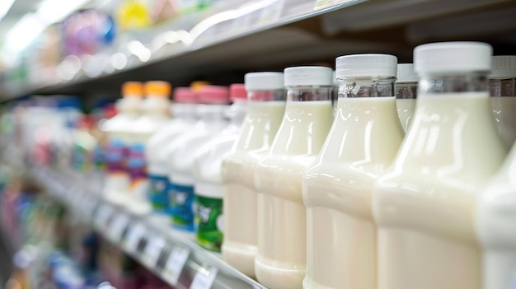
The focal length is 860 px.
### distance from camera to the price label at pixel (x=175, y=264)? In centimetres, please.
92.3cm.

